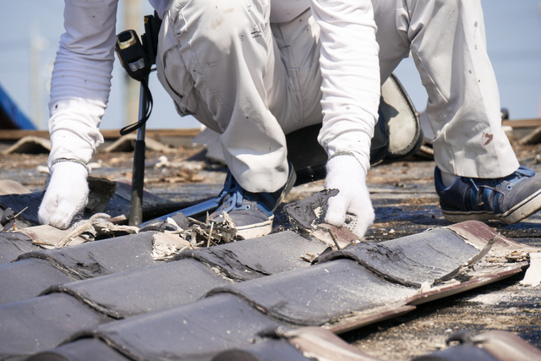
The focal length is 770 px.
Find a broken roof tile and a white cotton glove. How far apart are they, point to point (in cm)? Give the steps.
Broken roof tile: at (259, 255), depth ≈ 112.8 cm
White cotton glove: at (348, 194), depth ≈ 125.8 cm
Offset in the image plane ≈ 16.9 cm
Depth offset = 125.8 - 112.8 = 13.0 cm
Straight-line distance = sqrt(offset in the image plane^2 + depth offset^2) = sqrt(16.9^2 + 13.0^2) = 21.3 cm
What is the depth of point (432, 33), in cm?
147.3
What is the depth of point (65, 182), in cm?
144.8
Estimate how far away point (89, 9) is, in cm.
152.2
